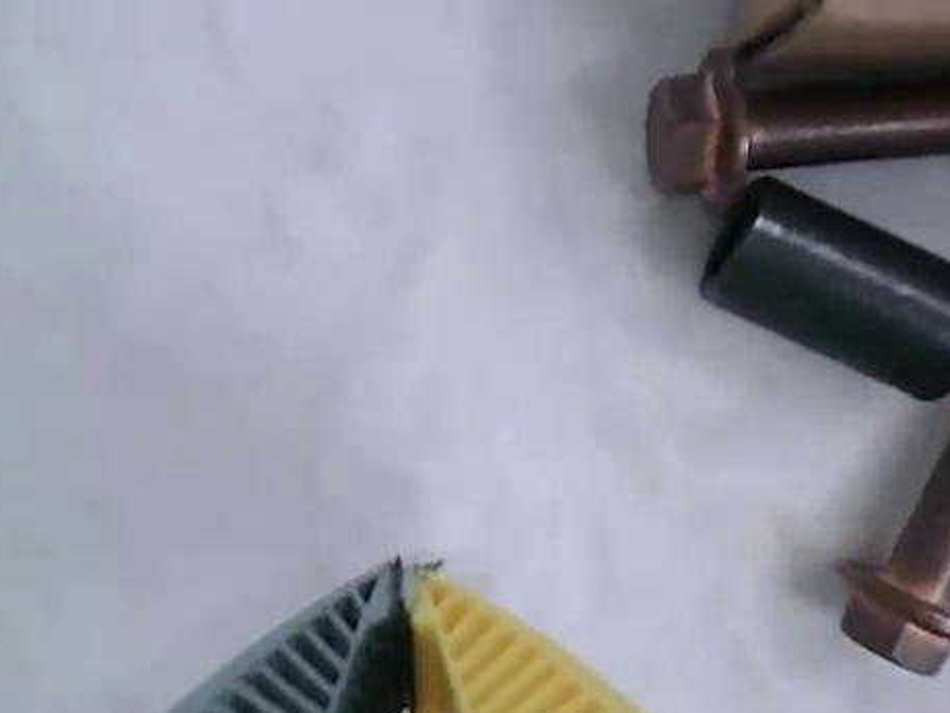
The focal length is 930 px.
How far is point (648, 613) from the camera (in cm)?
14.6
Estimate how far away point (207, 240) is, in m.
0.140
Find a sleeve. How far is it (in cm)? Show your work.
Location: (854, 291)
Edges: (825, 355), (882, 232)
Span in pixels = √((882 − 825)² + (355 − 232)²) = 136 px
Real span ≈ 1.7 cm
Distance = focal length × real span ÷ span in pixels = 930 × 1.7 ÷ 136 = 11.6 cm
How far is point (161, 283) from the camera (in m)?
0.142
